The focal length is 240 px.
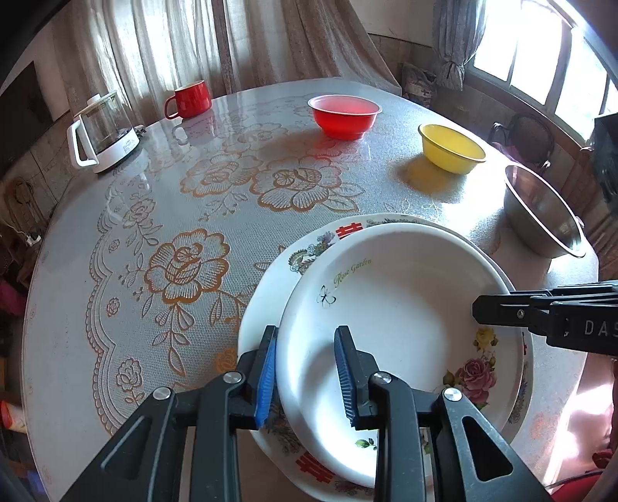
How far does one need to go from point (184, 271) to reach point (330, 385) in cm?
16.1

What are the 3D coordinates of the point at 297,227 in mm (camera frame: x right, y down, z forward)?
(-9, -40, 222)

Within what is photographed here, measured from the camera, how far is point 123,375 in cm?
14.0

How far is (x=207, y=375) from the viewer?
148 millimetres

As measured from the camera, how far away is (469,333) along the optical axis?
128 millimetres

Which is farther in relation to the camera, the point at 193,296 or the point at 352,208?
the point at 352,208

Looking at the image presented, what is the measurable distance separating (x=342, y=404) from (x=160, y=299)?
0.564ft

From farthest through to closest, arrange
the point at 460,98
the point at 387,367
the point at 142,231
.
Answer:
the point at 460,98 → the point at 142,231 → the point at 387,367

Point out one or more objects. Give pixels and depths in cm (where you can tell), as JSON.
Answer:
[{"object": "red bowl", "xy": [343, 115], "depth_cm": 27.1}, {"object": "red mug", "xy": [191, 98], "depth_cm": 41.0}, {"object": "steel bowl", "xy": [541, 216]}, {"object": "glass kettle", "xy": [102, 131]}, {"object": "yellow bowl", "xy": [452, 148]}, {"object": "larger patterned plate", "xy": [267, 293], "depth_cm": 13.8}]

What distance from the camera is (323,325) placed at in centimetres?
12.6

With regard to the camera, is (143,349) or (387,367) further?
(143,349)

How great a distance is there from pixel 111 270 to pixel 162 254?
7.6 centimetres

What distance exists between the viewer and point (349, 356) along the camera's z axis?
92mm

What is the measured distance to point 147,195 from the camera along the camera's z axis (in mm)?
272

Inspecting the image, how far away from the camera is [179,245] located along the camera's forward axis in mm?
215

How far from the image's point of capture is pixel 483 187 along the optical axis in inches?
10.57

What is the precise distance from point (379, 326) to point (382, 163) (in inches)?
9.41

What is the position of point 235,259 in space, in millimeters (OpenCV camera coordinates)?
(-64, -9, 203)
